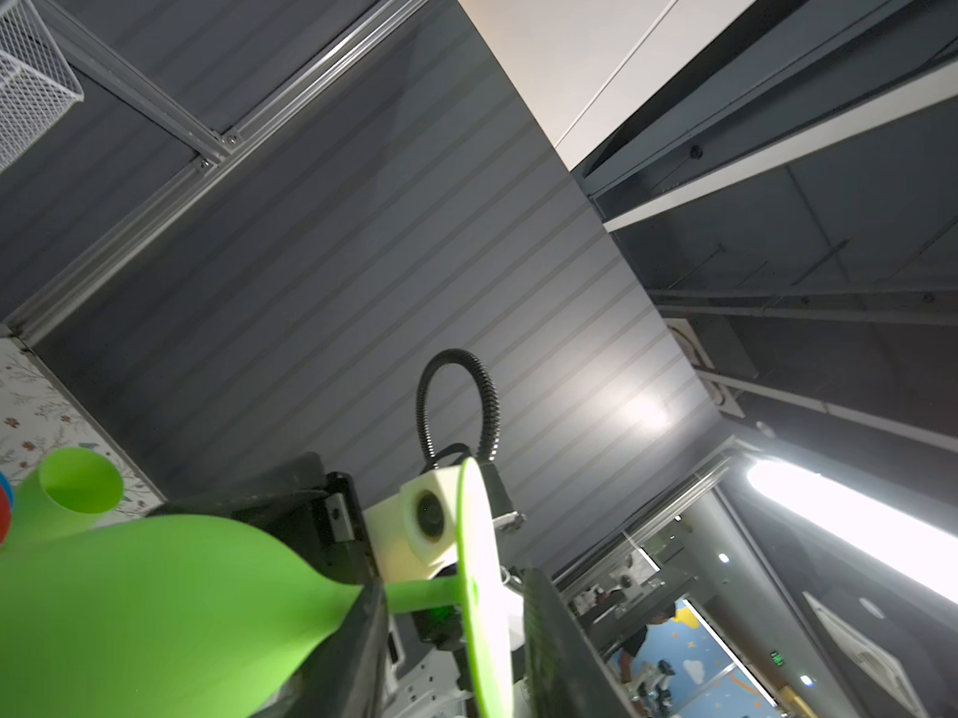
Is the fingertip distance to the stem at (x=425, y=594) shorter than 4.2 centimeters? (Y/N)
Y
